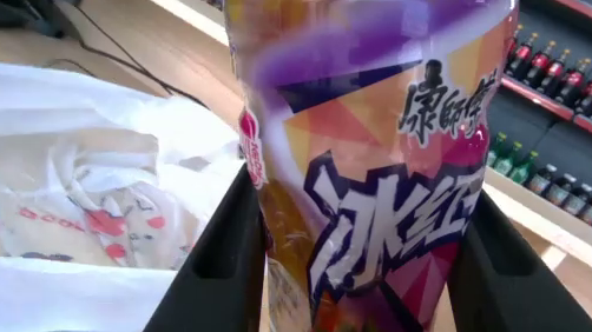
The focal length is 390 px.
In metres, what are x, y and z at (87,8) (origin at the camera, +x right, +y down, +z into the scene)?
(-0.376, -0.287, 0.740)

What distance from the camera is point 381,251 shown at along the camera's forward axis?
80 mm

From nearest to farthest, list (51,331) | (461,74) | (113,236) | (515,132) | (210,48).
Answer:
(461,74), (51,331), (113,236), (210,48), (515,132)

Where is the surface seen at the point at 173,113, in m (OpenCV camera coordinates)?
(-0.109, -0.047, 0.362)

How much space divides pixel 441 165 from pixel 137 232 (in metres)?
0.355

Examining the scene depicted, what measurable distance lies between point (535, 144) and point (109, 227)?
6.621 feet

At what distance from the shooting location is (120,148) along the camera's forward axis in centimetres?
42.8

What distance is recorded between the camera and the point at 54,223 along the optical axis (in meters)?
0.345

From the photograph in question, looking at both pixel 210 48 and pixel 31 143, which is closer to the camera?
pixel 31 143

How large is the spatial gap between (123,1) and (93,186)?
435 millimetres

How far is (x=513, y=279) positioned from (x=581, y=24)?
2.321 meters

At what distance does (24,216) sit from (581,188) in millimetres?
1987

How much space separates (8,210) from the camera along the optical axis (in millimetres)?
338

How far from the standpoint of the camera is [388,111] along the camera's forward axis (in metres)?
0.067

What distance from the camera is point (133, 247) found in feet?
1.172

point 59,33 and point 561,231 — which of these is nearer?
point 561,231

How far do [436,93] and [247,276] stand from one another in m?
0.053

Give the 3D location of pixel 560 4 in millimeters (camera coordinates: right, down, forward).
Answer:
(1304, -800, 1822)

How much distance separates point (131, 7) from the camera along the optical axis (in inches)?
27.28

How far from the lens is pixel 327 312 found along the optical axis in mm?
91

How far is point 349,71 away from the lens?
6.5 cm

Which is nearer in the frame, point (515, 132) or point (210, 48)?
point (210, 48)

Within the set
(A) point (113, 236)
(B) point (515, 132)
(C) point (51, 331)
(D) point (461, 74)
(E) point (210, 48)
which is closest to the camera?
(D) point (461, 74)
